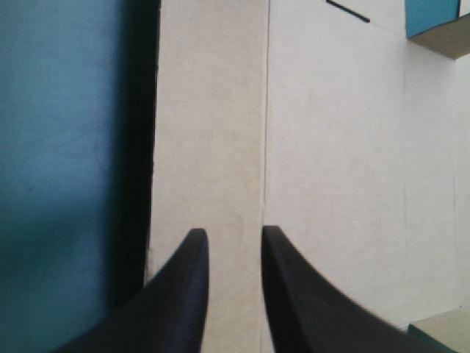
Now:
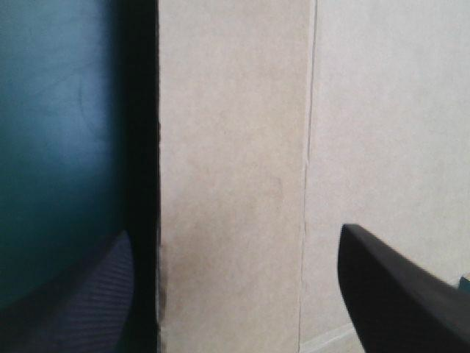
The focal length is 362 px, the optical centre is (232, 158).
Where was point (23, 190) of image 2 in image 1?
[48, 210]
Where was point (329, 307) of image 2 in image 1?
hidden
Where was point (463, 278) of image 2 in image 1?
[410, 325]
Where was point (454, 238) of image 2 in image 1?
[398, 287]
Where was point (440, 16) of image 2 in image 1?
[365, 104]
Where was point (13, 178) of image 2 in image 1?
[43, 200]
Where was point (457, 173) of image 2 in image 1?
[393, 229]
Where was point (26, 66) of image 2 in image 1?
[61, 124]
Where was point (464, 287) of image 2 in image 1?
[413, 335]
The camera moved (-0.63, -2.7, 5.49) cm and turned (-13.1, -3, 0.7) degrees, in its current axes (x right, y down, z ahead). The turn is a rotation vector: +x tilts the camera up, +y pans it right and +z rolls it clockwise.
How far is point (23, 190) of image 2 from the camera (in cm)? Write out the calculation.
In image 1: (48, 210)
Lens distortion: small
Without the rotation = (48, 210) rotated by (13.1, 3, -0.7) degrees = (73, 129)
Parallax in y = 129 - 190 = -61 px
Pixels from centre = 129 - 158 = -29 px
Depth = (focal length · move down - pixels from centre · move ahead) / parallax = (362 · (-2.7) - (-29) · 5.49) / (-61) = (-977.4 - (-159.21)) / (-61) = -818.19 / (-61) = 13.4 cm
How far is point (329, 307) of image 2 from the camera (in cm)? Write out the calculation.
In image 1: hidden, so can't triangulate
Estimated depth ≈ 22.7 cm
